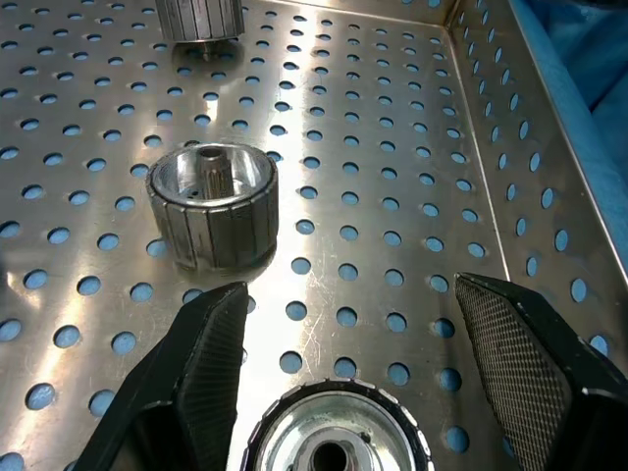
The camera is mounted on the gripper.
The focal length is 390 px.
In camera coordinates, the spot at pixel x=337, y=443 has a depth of 9.1 centimetres.
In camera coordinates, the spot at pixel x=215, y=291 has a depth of 9.3 centimetres.
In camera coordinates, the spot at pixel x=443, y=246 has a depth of 16.6 centimetres.
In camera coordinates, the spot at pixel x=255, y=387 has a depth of 12.5 centimetres.
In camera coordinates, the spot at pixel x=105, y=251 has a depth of 15.1 centimetres.
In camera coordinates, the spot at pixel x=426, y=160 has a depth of 19.7 centimetres.
